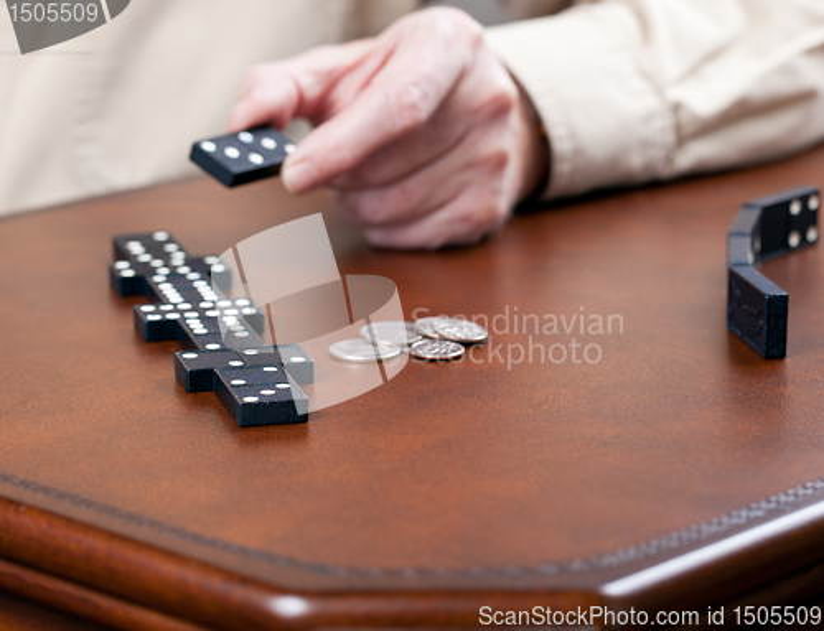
the silver coin at pixel x=361, y=351 camera distance ... 46.3 centimeters
the row of dominoes at pixel x=211, y=331 camera distance ... 46.4 centimeters
the stack of coins camera distance ... 47.5 centimeters
